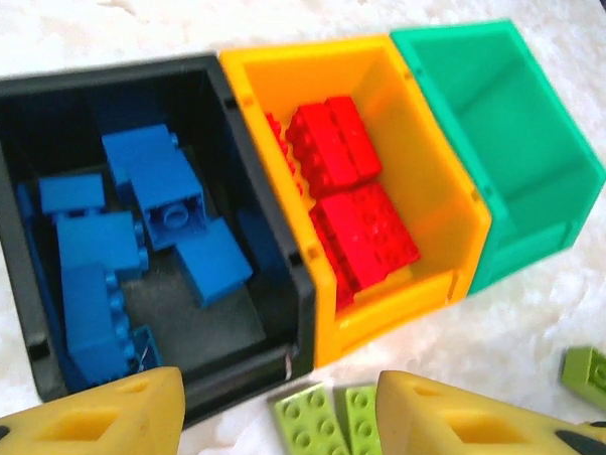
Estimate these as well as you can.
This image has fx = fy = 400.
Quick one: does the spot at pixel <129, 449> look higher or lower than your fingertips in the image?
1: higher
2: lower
2: lower
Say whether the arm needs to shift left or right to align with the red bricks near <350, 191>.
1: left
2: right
2: right
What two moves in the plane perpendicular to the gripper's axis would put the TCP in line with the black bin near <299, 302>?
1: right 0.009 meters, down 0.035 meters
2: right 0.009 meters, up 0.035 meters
1: right 0.009 meters, down 0.035 meters
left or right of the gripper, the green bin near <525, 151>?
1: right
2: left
1: right
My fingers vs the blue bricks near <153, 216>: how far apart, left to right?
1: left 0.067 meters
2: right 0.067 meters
1: left 0.067 meters
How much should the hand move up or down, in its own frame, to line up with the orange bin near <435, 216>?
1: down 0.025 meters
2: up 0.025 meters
1: down 0.025 meters
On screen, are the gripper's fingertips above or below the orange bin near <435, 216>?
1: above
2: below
2: below
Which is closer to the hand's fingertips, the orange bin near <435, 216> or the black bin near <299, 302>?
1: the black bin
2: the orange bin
1: the black bin
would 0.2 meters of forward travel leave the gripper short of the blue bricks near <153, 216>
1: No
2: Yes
1: No
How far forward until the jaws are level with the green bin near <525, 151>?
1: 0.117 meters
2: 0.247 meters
2: 0.247 meters
